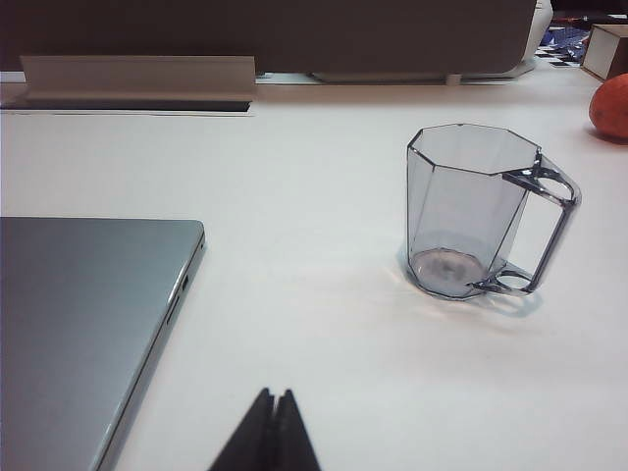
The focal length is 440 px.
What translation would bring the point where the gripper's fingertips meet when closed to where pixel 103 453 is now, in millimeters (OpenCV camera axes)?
(-92, 66, 114)

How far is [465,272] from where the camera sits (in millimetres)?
301

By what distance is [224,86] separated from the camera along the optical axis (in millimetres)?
705

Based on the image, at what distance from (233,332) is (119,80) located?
573 mm

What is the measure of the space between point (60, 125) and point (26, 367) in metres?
0.457

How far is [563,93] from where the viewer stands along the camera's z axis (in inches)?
27.30

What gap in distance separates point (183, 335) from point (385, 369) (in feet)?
0.429

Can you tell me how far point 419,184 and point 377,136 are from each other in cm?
29.3

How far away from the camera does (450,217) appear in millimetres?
278

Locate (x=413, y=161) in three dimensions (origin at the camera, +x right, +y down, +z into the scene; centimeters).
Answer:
(6.0, -4.6, 28.4)

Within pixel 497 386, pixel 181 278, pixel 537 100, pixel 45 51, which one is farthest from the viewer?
pixel 45 51

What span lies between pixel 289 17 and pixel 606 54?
52.6 centimetres

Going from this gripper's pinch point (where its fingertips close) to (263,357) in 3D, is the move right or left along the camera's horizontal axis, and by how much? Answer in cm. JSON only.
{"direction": "left", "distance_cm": 2.6}

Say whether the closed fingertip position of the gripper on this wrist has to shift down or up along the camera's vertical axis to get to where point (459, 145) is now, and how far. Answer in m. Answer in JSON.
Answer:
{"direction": "up", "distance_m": 0.099}

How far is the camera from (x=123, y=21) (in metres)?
0.689

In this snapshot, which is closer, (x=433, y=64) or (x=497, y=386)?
(x=497, y=386)

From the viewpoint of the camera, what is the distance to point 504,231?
0.920ft

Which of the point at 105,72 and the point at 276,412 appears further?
the point at 105,72

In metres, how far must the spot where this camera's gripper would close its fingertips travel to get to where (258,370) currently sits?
0.180

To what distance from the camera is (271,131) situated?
57.6 cm

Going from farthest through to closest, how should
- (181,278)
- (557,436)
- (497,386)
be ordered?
(181,278) → (497,386) → (557,436)

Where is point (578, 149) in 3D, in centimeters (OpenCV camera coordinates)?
(30.2, -9.9, 52.3)

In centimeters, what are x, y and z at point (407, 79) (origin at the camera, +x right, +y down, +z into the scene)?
(14.5, -25.4, 73.9)

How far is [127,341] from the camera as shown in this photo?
262 millimetres

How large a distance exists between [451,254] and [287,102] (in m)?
0.453

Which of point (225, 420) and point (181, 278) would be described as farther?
point (181, 278)

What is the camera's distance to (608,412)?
0.243 m
